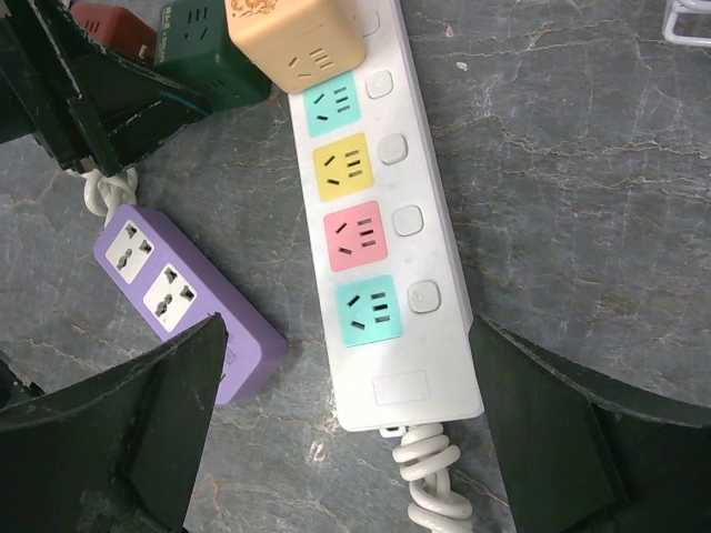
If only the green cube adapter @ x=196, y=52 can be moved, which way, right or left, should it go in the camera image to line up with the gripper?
right

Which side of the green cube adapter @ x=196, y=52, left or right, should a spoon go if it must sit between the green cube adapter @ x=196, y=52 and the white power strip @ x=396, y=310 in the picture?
right

